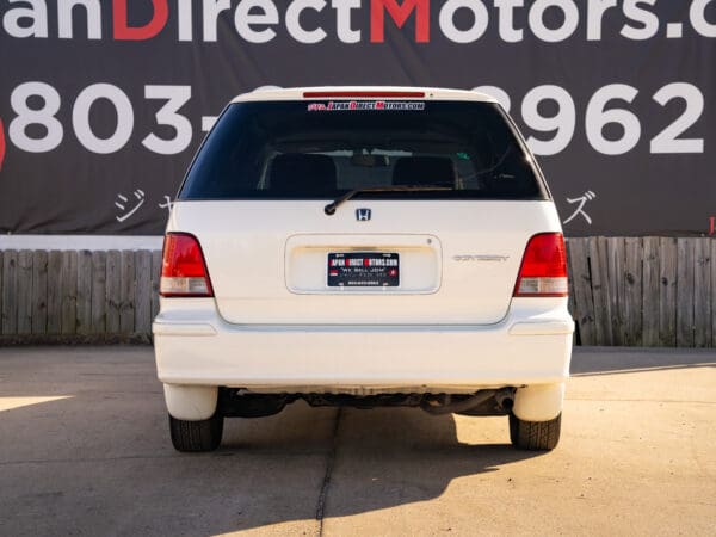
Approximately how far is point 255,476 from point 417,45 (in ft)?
21.3

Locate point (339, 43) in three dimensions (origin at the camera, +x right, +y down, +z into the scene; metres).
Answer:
(-0.20, -2.46, 9.48)

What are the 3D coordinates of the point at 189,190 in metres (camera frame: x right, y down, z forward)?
(-0.77, -0.36, 3.95)

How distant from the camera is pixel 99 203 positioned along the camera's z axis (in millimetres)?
9477

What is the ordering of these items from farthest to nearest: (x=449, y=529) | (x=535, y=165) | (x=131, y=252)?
1. (x=131, y=252)
2. (x=535, y=165)
3. (x=449, y=529)

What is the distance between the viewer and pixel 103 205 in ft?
31.1

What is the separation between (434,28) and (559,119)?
1.69 m

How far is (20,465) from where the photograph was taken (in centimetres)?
430

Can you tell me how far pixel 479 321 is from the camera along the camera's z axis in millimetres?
3797

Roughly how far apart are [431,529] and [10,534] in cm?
162

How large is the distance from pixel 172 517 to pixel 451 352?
134 centimetres

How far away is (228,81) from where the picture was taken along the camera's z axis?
375 inches

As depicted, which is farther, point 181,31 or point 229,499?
point 181,31

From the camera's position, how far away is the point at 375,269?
3.79 m

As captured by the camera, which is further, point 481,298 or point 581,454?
point 581,454

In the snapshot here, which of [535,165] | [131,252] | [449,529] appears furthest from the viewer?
[131,252]

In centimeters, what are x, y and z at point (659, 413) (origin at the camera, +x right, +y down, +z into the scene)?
(196, 94, 563)

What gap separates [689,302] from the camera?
920 cm

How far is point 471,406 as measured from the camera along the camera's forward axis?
13.6 feet

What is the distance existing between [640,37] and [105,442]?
732 centimetres

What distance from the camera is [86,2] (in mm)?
9430

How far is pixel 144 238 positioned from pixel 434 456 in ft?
19.1

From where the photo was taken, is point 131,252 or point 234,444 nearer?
point 234,444
